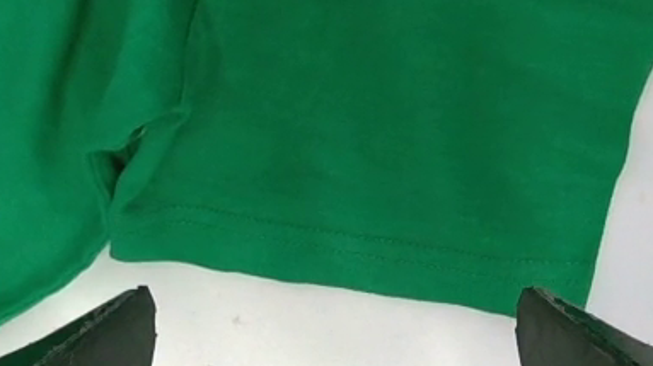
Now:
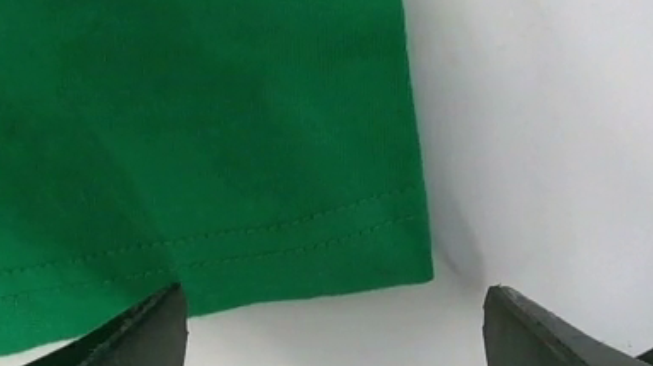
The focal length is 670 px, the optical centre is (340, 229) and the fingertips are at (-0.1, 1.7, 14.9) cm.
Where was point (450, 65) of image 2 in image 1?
[638, 200]
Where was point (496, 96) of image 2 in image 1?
out of view
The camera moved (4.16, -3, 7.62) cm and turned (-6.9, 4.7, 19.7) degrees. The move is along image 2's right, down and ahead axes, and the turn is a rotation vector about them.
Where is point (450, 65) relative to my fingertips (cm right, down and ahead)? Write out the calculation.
In image 1: (638, 200)
Lens distortion: small
Corrected for the turn = (638, 200) rotated by (6.9, -4.7, -19.7) degrees = (541, 33)
Shift in x = 541 − 450 = 91 px
Pixels from centre = 541 − 340 = 201 px
Depth = (focal length × move right − pixels from centre × move ahead) ÷ shift = (670 × 4.16 − 201 × 7.62) ÷ 91 = (2787.2 − 1531.62) ÷ 91 = 1255.58 ÷ 91 = 13.8 cm
Right of the camera = (x − centre x) × depth ÷ focal length = (450 − 340) × 13.8 ÷ 670 = 2.3 cm
Down from the camera = (y − centre y) × depth ÷ focal length = (65 − 229) × 13.8 ÷ 670 = -3.4 cm
From the fingertips = (right, down, depth) − fingertips = (2.3, -3.4, 13.8) − (-0.1, 1.7, 14.9) = (2.4, -5.1, -1.1) cm
Between the fingers? no
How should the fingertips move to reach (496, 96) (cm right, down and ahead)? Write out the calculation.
In image 1: out of view, so can't triangulate
Estimated depth ≈ 13.7 cm
Right of the camera = (x − centre x) × depth ÷ focal length = (496 − 340) × 13.7 ÷ 670 = 3.2 cm
Down from the camera = (y − centre y) × depth ÷ focal length = (96 − 229) × 13.7 ÷ 670 = -2.7 cm
From the fingertips = (right, down, depth) − fingertips = (3.2, -2.7, 13.7) − (-0.1, 1.7, 14.9) = (3.3, -4.4, -1.2) cm
Between the fingers? no
